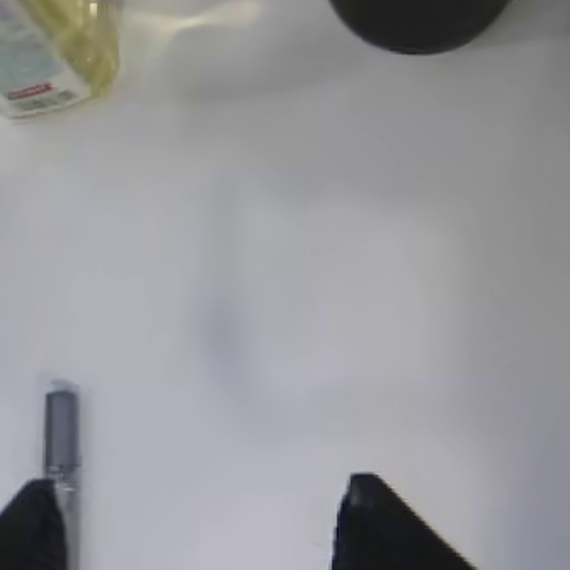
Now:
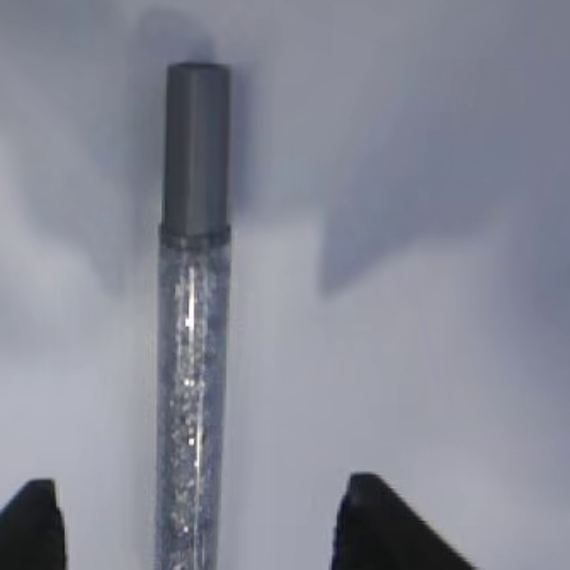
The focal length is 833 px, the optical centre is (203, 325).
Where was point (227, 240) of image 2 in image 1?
[74, 469]
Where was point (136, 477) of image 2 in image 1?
out of view
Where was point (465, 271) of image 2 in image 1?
[187, 487]
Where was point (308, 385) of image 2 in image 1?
[117, 547]
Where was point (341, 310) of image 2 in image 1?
[131, 507]
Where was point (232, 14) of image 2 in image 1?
[79, 372]
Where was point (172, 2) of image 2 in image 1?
[55, 367]
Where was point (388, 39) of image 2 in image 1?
[144, 382]
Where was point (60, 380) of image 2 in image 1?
out of view
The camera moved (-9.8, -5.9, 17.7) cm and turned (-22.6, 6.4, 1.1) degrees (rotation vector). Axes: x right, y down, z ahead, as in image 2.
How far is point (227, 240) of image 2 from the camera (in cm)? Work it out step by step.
Match in image 1: (74, 469)
Lens distortion: small
Corrected for the turn = (74, 469) rotated by (22.6, -6.4, -1.1) degrees = (-27, 139)
Shift in x = -27 - 227 = -254 px
Pixels from centre = -27 - 203 = -230 px
Depth = (focal length * move right - pixels from centre * move ahead) / shift = (833 * (-9.8) - (-230) * 17.7) / (-254) = (-8163.4 - (-4071)) / (-254) = -4092.4 / (-254) = 16.1 cm
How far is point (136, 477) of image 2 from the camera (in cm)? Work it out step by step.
Match in image 1: out of view, so can't triangulate
Estimated depth ~ 18.6 cm
